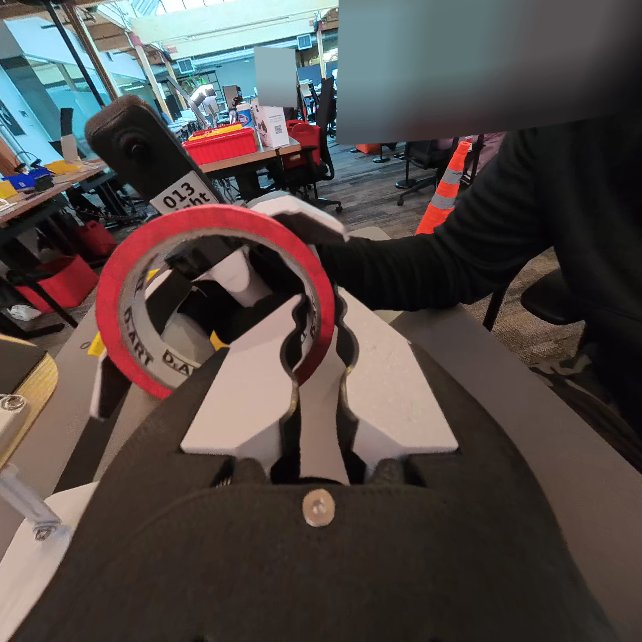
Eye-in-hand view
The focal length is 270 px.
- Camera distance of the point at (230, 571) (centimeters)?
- around 4 centimeters
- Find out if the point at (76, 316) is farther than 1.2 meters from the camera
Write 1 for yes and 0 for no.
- 1
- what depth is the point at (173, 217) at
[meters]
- around 0.10 meters
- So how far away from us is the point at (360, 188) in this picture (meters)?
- around 3.25 meters
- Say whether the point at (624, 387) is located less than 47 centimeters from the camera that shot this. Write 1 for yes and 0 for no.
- 1
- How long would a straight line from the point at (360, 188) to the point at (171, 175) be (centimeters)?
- around 346 centimeters
